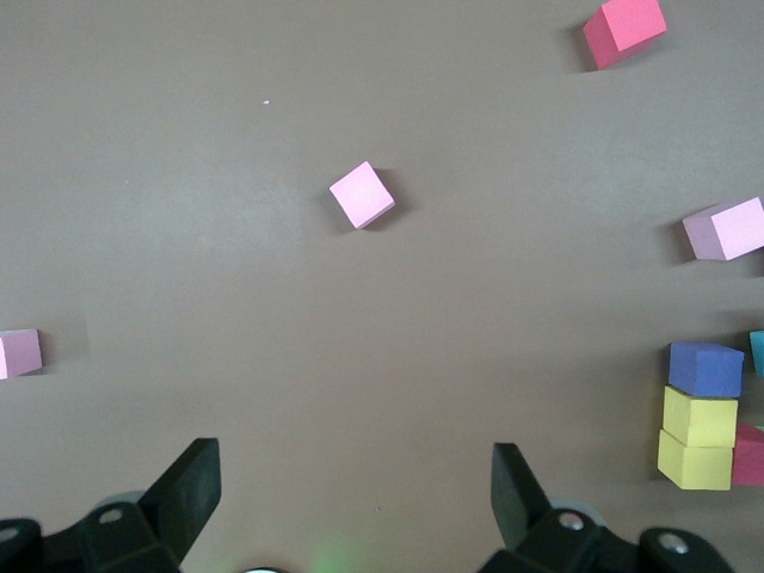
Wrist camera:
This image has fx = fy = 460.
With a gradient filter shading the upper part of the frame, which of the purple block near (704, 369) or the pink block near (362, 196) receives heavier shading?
The pink block.

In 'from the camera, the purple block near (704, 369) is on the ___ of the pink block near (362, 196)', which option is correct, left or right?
Right.

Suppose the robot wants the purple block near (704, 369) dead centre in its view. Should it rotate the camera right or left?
Right.

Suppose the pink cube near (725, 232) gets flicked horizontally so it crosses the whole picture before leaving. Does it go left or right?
Left.

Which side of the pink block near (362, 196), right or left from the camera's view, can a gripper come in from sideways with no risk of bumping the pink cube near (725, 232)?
Left.

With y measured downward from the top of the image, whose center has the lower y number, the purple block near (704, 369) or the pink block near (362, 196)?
The pink block.

